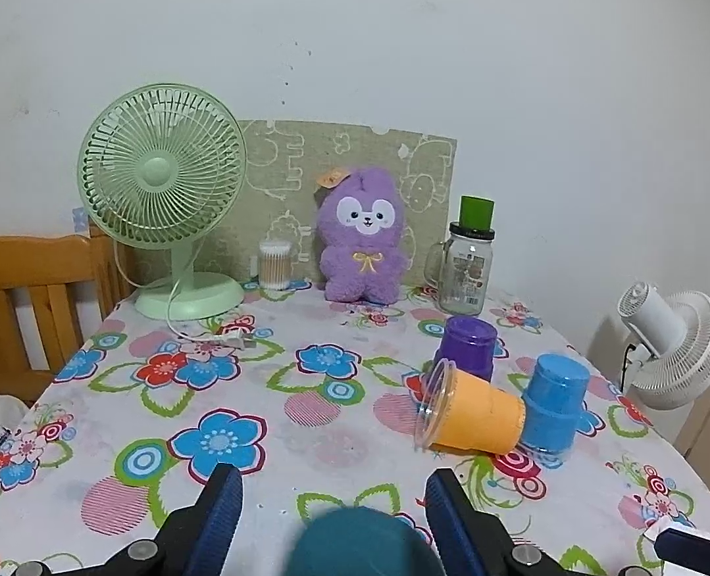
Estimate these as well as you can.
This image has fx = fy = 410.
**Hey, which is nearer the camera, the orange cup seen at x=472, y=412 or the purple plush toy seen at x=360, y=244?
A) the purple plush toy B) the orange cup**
B

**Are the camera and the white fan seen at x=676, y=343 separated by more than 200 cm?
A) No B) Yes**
A

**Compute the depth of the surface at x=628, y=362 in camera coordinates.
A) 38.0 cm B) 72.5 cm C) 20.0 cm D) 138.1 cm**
B

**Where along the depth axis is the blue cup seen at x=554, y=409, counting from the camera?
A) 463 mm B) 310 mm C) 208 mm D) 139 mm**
B

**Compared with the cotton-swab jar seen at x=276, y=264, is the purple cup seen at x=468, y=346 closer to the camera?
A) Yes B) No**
A

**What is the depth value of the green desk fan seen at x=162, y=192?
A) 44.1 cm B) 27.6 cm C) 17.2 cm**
A

